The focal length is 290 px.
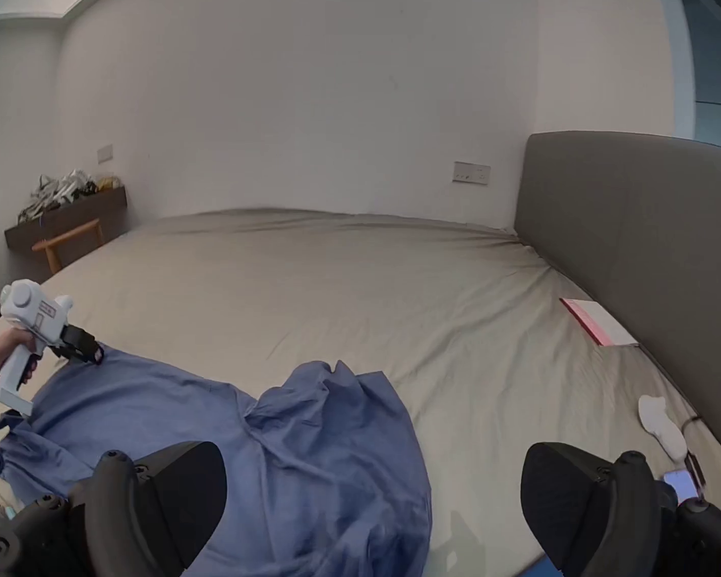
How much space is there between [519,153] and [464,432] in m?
1.313

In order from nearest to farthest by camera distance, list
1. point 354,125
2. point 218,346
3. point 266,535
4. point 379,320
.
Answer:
point 266,535, point 218,346, point 379,320, point 354,125

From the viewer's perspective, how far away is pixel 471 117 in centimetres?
111.0

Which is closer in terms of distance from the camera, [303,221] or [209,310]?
[209,310]

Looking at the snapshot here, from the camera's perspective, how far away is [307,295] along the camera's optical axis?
24.64 inches

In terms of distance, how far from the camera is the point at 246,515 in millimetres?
212

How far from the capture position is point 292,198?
1.355 m

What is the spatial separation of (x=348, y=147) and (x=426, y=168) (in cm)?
36.7

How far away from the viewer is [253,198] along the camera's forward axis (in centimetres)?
136.6

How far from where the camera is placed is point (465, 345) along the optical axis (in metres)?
0.480

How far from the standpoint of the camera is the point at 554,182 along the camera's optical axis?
88.1cm

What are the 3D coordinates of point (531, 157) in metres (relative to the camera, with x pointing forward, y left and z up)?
(1.048, -0.740, 0.592)

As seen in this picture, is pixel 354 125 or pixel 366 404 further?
pixel 354 125

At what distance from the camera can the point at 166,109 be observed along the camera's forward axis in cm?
115.2

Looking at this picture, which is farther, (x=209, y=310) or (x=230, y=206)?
(x=230, y=206)

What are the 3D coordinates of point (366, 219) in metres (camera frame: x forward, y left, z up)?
(1.265, -0.027, 0.310)

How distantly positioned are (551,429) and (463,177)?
3.914 feet

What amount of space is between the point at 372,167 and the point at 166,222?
1108 mm

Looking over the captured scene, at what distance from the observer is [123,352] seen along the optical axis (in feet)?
1.350

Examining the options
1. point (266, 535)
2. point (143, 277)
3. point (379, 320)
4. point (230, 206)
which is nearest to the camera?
point (266, 535)

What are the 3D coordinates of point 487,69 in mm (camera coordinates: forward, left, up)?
(992, -557, 1013)

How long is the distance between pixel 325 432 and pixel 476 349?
299 mm

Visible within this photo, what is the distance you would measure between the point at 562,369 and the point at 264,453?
49.2 cm
